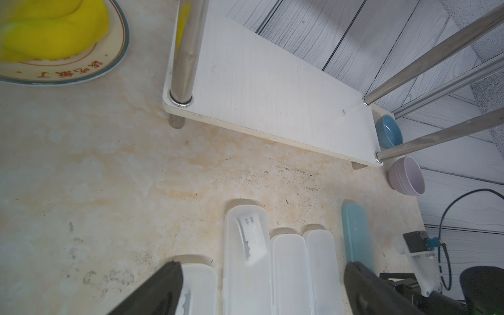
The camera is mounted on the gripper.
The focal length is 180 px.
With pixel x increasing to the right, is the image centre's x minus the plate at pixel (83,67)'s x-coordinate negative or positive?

positive

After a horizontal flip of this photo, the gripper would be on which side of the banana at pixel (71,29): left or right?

left

